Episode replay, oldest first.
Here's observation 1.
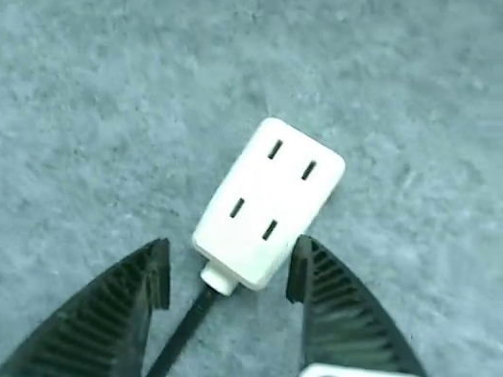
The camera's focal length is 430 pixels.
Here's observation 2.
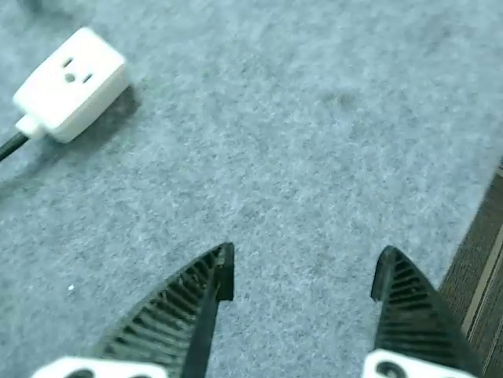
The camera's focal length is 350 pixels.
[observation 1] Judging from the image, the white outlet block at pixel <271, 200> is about 2.2 in long.
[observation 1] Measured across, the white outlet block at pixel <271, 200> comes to 1.1 in.
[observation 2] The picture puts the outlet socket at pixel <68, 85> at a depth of 6.4 in.
